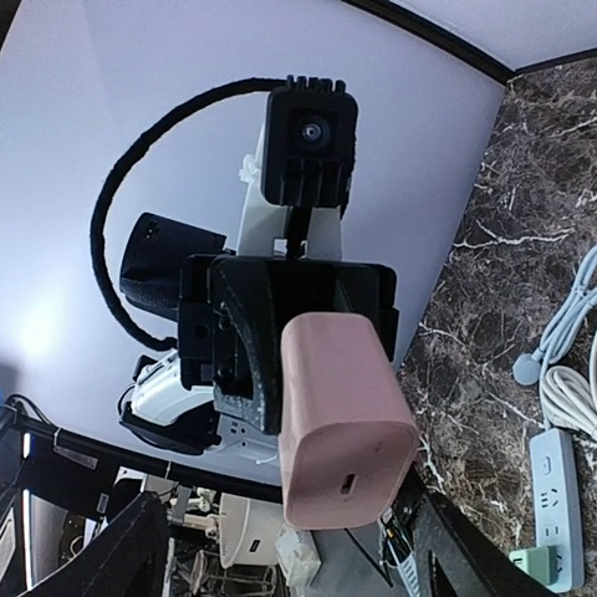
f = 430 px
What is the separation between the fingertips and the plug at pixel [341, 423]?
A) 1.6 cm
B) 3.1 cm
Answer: B
